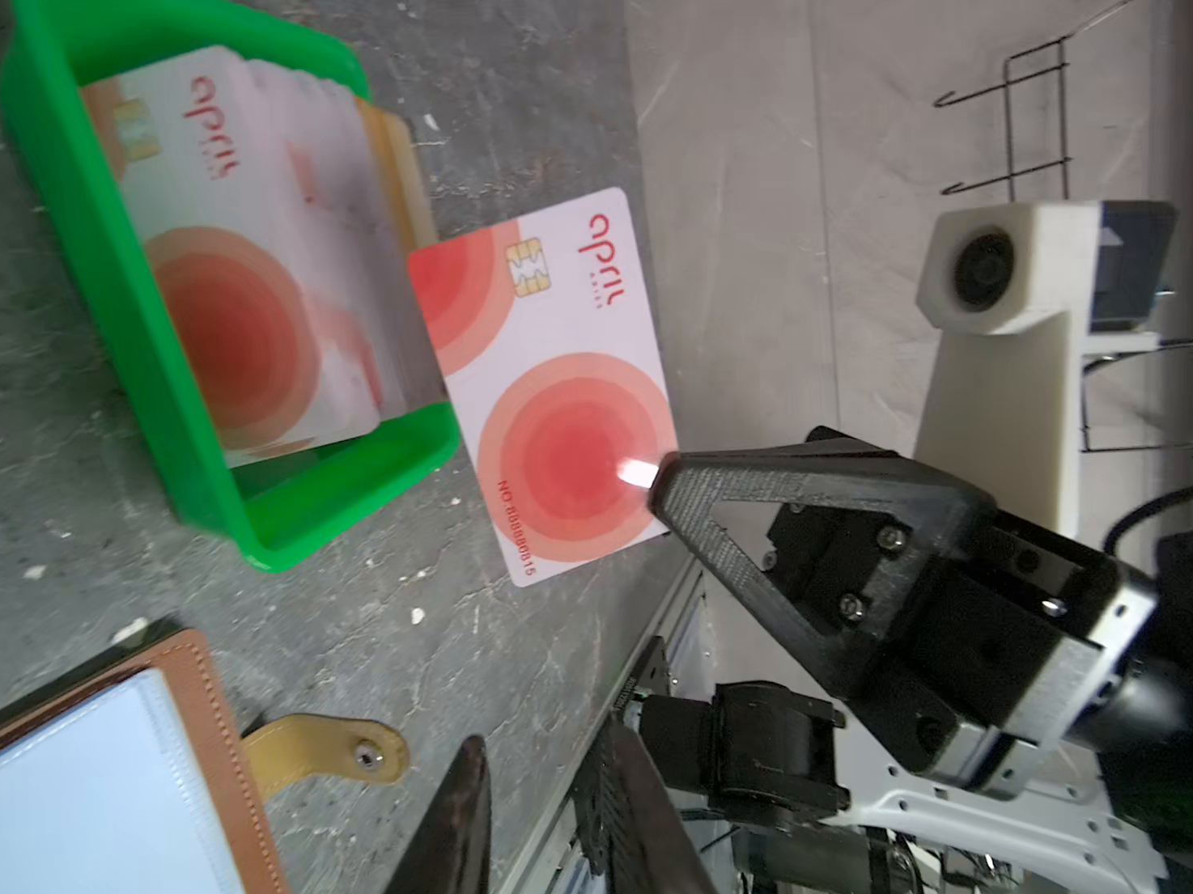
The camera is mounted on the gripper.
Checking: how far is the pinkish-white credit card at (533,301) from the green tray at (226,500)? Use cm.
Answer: 8.6
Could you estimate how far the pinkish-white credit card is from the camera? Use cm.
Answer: 13.1
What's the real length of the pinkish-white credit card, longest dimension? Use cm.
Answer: 8.4
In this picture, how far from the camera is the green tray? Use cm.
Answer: 13.0
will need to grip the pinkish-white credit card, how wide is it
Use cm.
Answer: 5.3
